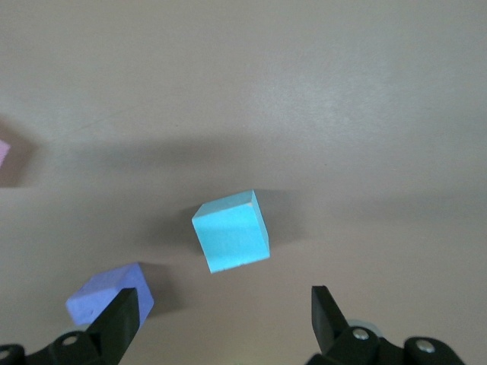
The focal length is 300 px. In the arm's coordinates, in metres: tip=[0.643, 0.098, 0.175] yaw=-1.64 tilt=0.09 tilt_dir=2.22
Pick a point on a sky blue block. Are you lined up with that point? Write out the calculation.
Sky blue block: pixel (230, 232)
Where the gripper would land: (241, 224)
Error right in the image ≈ -0.009 m
Error up in the image ≈ -0.009 m
Image right, in the arm's axes = (cos(yaw), sin(yaw)) = (cos(-1.64), sin(-1.64)) = (-0.069, -0.998)
Image up, in the arm's axes = (-sin(yaw), cos(yaw)) = (0.998, -0.069)
Move = error right × image right + error up × image up = -0.009 × (-0.069, -0.998) + (-0.009) × (0.998, -0.069) = (-0.008, 0.010) m
New position = tip + move = (0.643, 0.098) + (-0.008, 0.010) = (0.635, 0.108) m
Distance to move = √((-0.008)² + 0.010²) = 0.013 m
Lined up (within 0.02 m)? 0.013 < 0.02, so yes
